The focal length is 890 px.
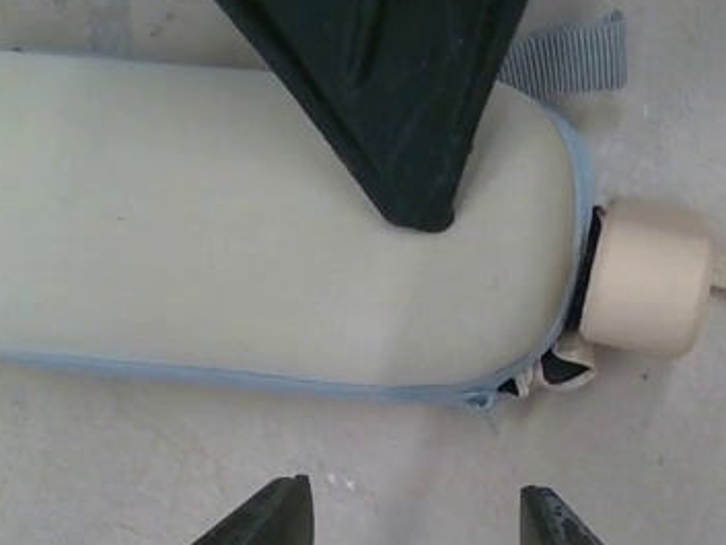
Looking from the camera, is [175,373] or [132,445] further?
[132,445]

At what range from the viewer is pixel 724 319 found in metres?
0.22

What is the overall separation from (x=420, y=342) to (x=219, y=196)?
0.167ft

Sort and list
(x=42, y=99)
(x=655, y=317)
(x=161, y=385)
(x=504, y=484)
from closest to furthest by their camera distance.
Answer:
(x=655, y=317) → (x=42, y=99) → (x=504, y=484) → (x=161, y=385)

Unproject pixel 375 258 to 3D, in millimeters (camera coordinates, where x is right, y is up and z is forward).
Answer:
(3, 3, 180)

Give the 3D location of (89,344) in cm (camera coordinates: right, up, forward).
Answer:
(-5.8, -1.6, 19.8)

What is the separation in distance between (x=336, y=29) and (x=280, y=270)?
52mm

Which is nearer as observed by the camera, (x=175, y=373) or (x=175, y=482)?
(x=175, y=373)

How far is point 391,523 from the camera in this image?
23.0 centimetres

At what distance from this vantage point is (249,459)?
24.1cm

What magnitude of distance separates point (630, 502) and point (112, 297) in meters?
0.13

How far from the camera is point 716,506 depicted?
8.30 inches

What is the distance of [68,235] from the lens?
19.5 centimetres

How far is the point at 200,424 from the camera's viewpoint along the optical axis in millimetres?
246

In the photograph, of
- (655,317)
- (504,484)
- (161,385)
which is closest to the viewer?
(655,317)

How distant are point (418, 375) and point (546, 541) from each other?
0.243 feet

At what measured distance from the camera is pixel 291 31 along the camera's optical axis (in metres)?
0.15

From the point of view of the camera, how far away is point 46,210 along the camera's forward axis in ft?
0.64

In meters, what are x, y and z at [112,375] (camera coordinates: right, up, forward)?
(-0.069, -0.029, 0.254)

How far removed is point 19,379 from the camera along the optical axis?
26.0 cm

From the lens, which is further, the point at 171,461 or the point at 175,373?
the point at 171,461

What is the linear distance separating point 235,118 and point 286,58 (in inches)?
1.48
